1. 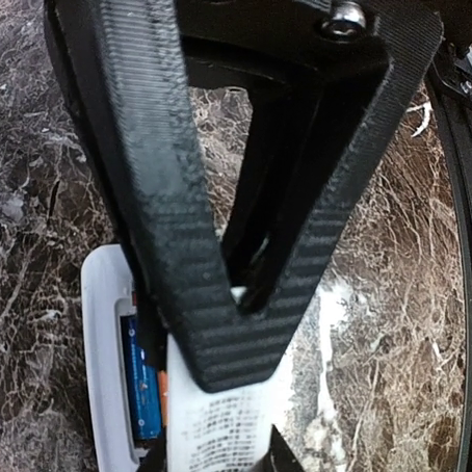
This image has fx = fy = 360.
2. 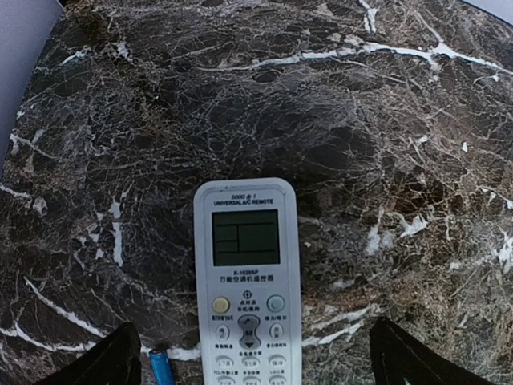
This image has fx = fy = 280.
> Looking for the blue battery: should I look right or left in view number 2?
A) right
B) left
B
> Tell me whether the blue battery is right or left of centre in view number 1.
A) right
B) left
B
